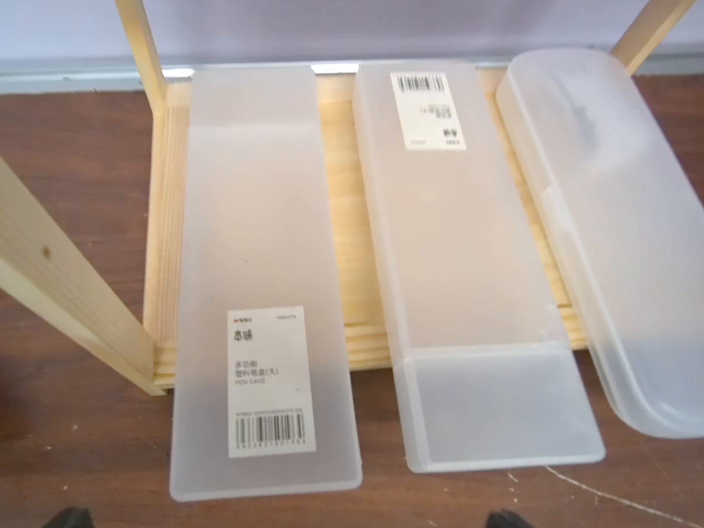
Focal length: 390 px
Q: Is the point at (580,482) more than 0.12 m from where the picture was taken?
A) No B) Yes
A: B
